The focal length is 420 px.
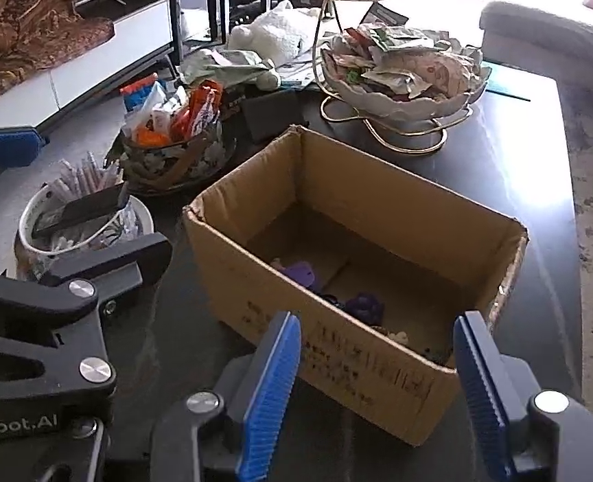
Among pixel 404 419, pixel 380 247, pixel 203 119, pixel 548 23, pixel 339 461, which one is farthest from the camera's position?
pixel 548 23

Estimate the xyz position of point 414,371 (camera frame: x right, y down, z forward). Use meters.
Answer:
(0.066, 0.077, 0.231)

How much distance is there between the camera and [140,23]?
146.1 centimetres

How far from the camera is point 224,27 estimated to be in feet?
6.99

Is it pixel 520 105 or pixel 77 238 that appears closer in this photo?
pixel 77 238

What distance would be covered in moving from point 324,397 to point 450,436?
11.7 centimetres

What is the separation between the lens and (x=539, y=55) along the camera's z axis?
1485 mm

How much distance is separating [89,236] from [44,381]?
390mm

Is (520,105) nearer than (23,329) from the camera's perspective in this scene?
No

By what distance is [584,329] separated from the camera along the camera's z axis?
2.612 feet

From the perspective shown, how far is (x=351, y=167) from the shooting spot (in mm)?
369

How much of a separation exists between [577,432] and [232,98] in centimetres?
71.1

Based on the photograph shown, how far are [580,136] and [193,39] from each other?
2.03 meters

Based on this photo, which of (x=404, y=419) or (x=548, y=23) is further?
(x=548, y=23)

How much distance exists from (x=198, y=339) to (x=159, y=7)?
1606 millimetres

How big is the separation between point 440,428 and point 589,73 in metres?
1.77

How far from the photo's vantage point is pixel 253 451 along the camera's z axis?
0.08 metres

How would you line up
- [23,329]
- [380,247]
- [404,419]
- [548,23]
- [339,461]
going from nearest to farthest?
[23,329] → [404,419] → [339,461] → [380,247] → [548,23]

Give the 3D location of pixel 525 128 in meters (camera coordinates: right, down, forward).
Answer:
(0.421, -0.208, 0.680)

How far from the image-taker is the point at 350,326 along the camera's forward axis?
0.24 metres

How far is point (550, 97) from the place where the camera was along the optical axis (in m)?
0.78

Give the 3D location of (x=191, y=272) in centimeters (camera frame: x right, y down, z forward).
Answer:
(-12.1, 3.6, 47.2)

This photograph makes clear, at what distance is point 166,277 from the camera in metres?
0.47
